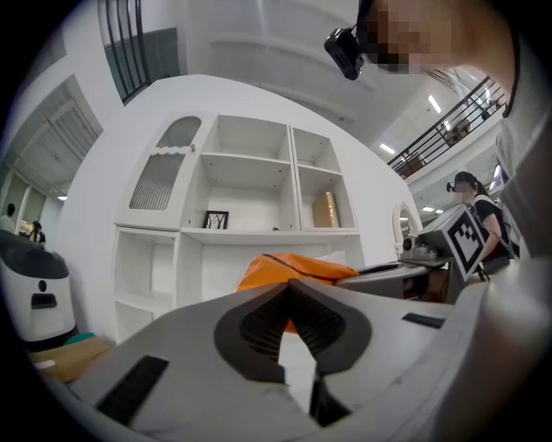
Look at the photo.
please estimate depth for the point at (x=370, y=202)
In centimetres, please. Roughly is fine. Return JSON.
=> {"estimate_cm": 99}
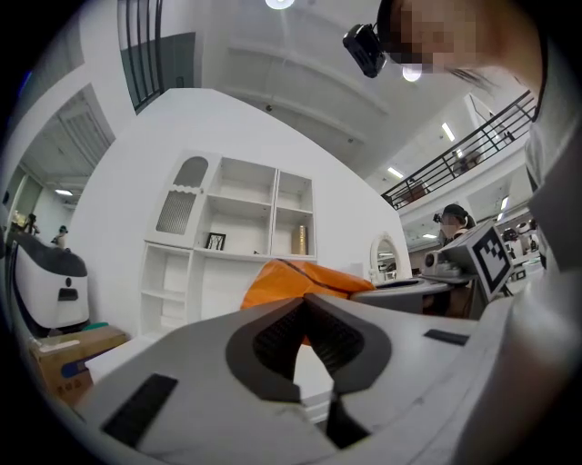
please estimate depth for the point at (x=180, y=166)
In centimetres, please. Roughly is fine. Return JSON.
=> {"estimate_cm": 67}
